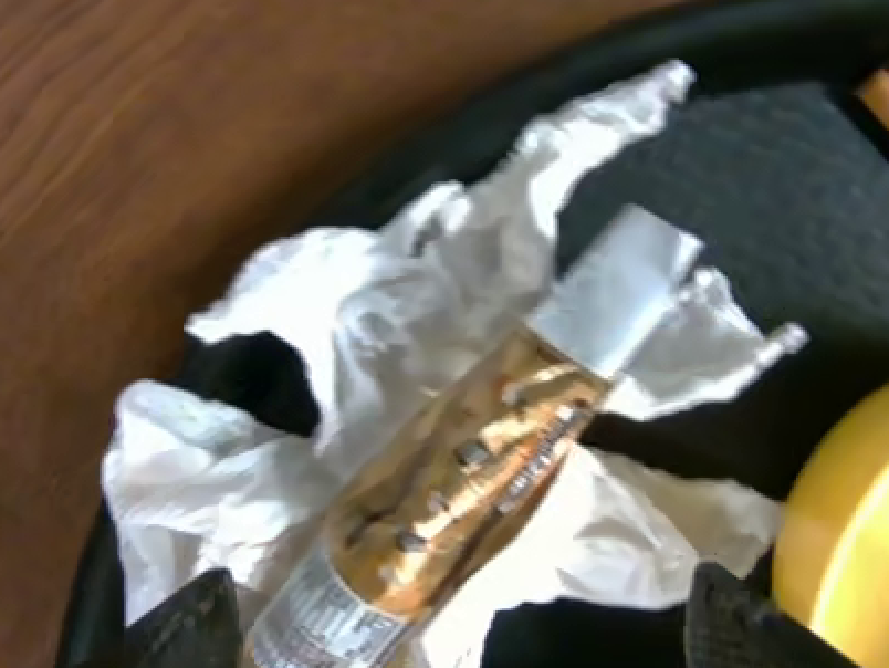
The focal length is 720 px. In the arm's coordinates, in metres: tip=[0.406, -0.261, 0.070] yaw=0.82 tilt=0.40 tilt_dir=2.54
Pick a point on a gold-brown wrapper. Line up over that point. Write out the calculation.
Gold-brown wrapper: at (467, 432)
Spot straight below the gripper: (474, 544)
Offset right in the image ≈ -0.001 m
Offset up in the image ≈ 0.019 m
Image right, in the arm's axes = (cos(yaw), sin(yaw)) = (cos(0.82), sin(0.82)) = (0.682, 0.731)
Image up, in the arm's axes = (-sin(yaw), cos(yaw)) = (-0.731, 0.682)
Move = offset right · image right + offset up · image up = -0.001 · (0.682, 0.731) + 0.019 · (-0.731, 0.682) = (-0.015, 0.012) m
New position = tip + move = (0.406, -0.261) + (-0.015, 0.012) = (0.391, -0.249) m
Distance to move = √((-0.015)² + 0.012²) = 0.019 m
Lined up before the move (within 0.02 m)? 0.019 < 0.02, so yes
